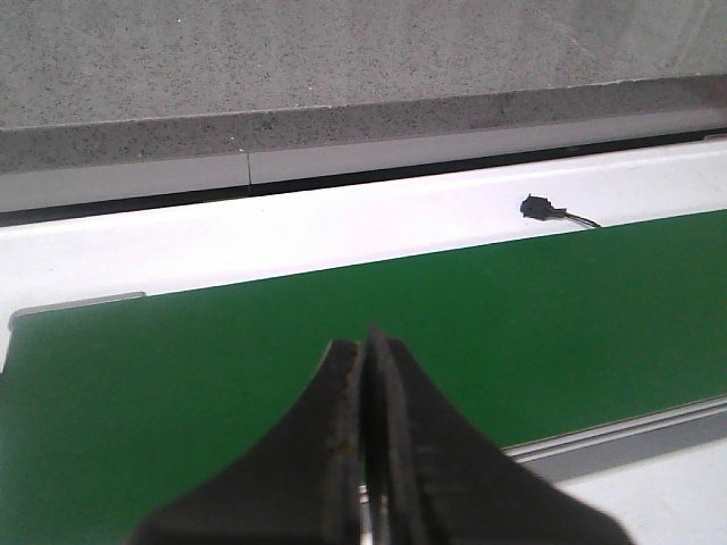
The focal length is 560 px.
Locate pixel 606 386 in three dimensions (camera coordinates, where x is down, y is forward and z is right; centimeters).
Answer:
(8.2, 33.1, 14.2)

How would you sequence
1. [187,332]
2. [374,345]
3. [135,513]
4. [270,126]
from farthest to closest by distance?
1. [270,126]
2. [187,332]
3. [135,513]
4. [374,345]

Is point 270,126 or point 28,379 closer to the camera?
point 28,379

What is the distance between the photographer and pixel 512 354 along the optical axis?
344 millimetres

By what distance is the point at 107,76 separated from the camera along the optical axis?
0.466m

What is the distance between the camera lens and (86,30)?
43.5 cm

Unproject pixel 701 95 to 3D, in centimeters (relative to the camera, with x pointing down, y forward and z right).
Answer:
(-16.4, 61.0, 36.6)

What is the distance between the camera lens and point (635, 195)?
0.583 meters

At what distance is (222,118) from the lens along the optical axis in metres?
0.473

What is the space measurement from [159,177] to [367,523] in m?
0.447

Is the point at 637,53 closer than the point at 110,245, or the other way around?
the point at 110,245

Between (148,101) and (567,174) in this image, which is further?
(567,174)

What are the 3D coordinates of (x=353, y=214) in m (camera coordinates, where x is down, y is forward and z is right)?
(-0.032, 0.536, -0.010)

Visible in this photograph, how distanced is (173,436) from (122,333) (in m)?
0.079

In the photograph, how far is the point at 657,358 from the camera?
0.346m

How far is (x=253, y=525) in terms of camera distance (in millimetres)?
56

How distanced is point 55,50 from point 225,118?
0.138 meters

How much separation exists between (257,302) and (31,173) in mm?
254

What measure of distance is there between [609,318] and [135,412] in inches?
11.61

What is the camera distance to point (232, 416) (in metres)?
0.307

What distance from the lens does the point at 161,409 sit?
30.8cm

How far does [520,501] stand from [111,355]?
31.6 cm

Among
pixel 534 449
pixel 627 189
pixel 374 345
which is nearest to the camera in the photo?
pixel 374 345
